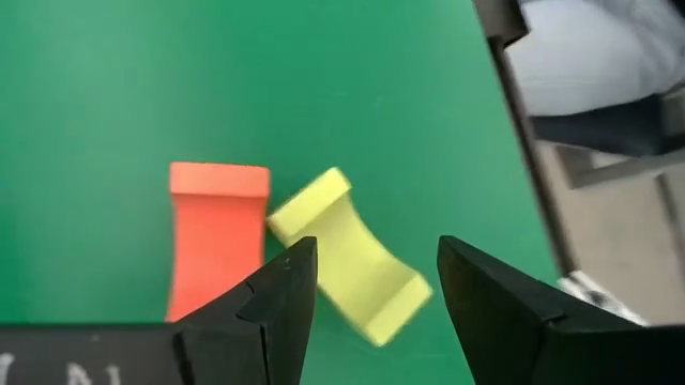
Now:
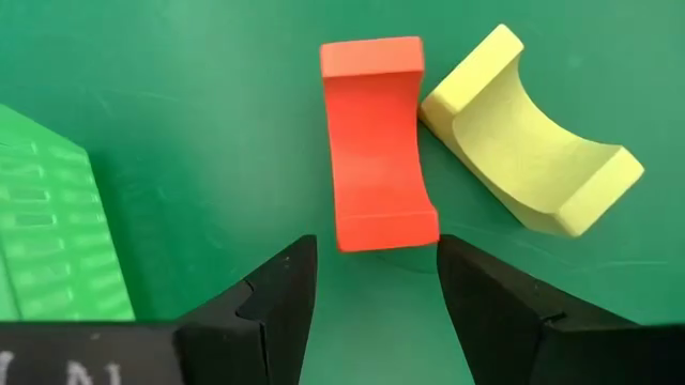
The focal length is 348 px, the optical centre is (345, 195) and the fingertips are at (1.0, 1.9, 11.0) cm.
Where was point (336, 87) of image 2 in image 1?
[186, 202]
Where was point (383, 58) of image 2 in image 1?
[229, 182]
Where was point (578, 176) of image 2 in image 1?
[387, 293]
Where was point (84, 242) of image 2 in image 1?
out of view
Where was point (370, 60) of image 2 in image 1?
[218, 183]
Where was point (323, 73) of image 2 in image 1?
[173, 188]
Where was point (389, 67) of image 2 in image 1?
[233, 191]
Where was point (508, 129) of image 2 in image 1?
[342, 249]
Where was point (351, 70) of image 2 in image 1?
[201, 188]
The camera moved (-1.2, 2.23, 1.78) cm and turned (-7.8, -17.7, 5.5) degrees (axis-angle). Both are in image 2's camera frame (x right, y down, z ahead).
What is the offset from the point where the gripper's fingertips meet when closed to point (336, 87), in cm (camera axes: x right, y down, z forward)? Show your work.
Same point in image 1: (186, 202)
Lens distortion: small
Without the rotation = (186, 202) rotated by (7.8, 17.7, -5.5) degrees = (302, 165)
Parallax in y = 165 - 87 = 78 px
Pixels from centre = 165 - 195 = -30 px
Depth = (focal length * move down - pixels from centre * move ahead) / parallax = (348 * 2.23 - (-30) * 1.78) / 78 = (776.04 - (-53.4)) / 78 = 829.44 / 78 = 10.6 cm
Right of the camera = (x - centre x) * depth / focal length = (336 - 345) * 10.6 / 348 = -0.3 cm
Down from the camera = (y - centre y) * depth / focal length = (87 - 195) * 10.6 / 348 = -3.3 cm
From the fingertips = (right, down, depth) - fingertips = (-0.3, -3.3, 10.6) - (1.0, 1.9, 11.0) = (-1.3, -5.2, -0.4) cm
Would the fingertips close on that exact spot? no
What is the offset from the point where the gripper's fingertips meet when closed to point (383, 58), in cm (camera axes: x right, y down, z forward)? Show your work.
Same point in image 1: (229, 182)
Lens distortion: small
Without the rotation = (229, 182) rotated by (7.8, 17.7, -5.5) degrees = (337, 141)
Parallax in y = 141 - 58 = 83 px
Pixels from centre = 141 - 195 = -54 px
Depth = (focal length * move down - pixels from centre * move ahead) / parallax = (348 * 2.23 - (-54) * 1.78) / 83 = (776.04 - (-96.12)) / 83 = 872.16 / 83 = 10.5 cm
Right of the camera = (x - centre x) * depth / focal length = (383 - 345) * 10.5 / 348 = 1.1 cm
Down from the camera = (y - centre y) * depth / focal length = (58 - 195) * 10.5 / 348 = -4.1 cm
From the fingertips = (right, down, depth) - fingertips = (1.1, -4.1, 10.5) - (1.0, 1.9, 11.0) = (0.1, -6.0, -0.5) cm
Would the fingertips close on that exact spot? no
